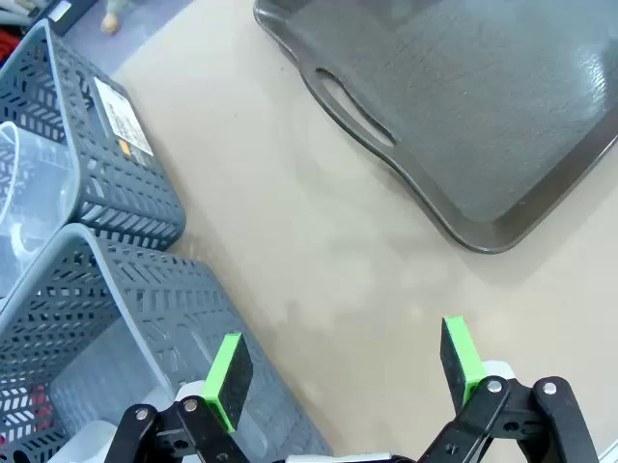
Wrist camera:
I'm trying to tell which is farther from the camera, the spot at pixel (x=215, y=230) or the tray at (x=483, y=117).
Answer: The spot at pixel (x=215, y=230)
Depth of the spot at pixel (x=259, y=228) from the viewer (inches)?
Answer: Approximately 10.5 in
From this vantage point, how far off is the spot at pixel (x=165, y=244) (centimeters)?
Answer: Approximately 26.9 cm
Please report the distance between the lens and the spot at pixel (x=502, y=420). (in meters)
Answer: Approximately 0.079 m
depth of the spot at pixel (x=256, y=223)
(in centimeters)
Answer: Approximately 26.7 cm
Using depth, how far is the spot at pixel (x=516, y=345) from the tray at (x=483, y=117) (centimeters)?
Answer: Approximately 16.8 cm
